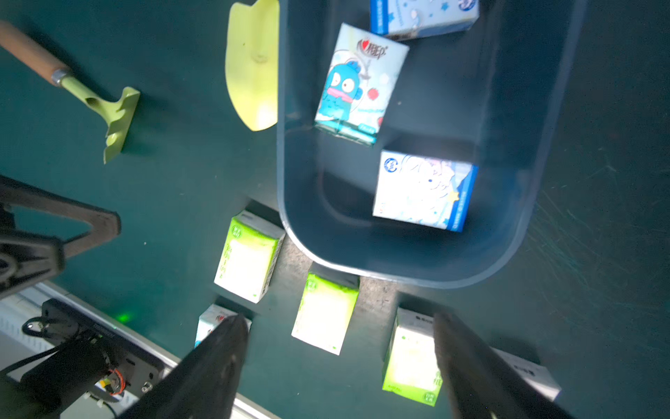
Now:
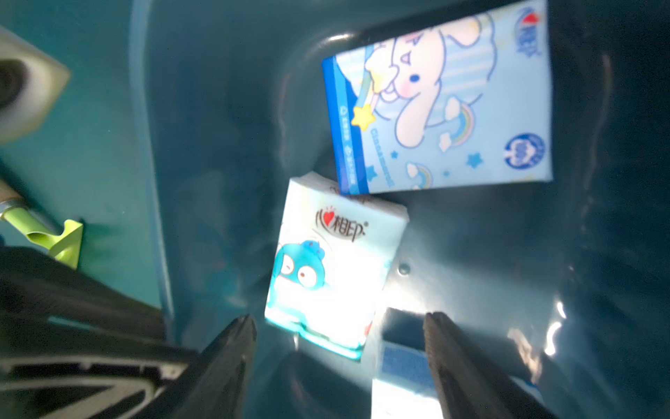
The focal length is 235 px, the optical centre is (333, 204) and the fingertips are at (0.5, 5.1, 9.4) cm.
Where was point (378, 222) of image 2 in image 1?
[393, 46]
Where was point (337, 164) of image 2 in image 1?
[371, 14]
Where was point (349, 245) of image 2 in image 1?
[375, 62]
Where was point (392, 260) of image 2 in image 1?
[398, 72]
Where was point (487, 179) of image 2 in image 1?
[450, 18]
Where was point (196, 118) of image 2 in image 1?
out of view
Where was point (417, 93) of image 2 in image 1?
out of view
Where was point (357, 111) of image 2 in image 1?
out of view
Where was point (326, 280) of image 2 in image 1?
[360, 87]
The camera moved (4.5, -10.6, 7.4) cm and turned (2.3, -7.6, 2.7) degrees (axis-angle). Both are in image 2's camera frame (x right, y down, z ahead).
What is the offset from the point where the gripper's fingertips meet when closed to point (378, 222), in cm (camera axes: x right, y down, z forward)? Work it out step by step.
Match in image 1: (393, 46)
Lens distortion: small, but non-square pixels can throw off triangulation
Depth: about 9.2 cm
Right of the camera = (x - centre x) * depth / focal length = (378 - 333) * 9.2 / 235 = 1.8 cm
Down from the camera = (y - centre y) * depth / focal length = (222 - 204) * 9.2 / 235 = 0.7 cm
From the fingertips = (right, down, depth) - fingertips = (1.8, 0.7, 9.2) - (0.5, 5.1, 9.4) = (1.3, -4.4, -0.2) cm
Between the fingers? no
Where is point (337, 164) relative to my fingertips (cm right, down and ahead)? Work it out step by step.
Match in image 1: (371, 14)
Lens distortion: small, but non-square pixels can throw off triangulation
Depth: about 9.3 cm
Right of the camera = (x - centre x) * depth / focal length = (337 - 333) * 9.3 / 235 = 0.2 cm
Down from the camera = (y - centre y) * depth / focal length = (164 - 204) * 9.3 / 235 = -1.6 cm
From the fingertips = (right, down, depth) - fingertips = (0.2, -1.6, 9.3) - (0.5, 5.1, 9.4) = (-0.3, -6.7, -0.1) cm
Between the fingers? no
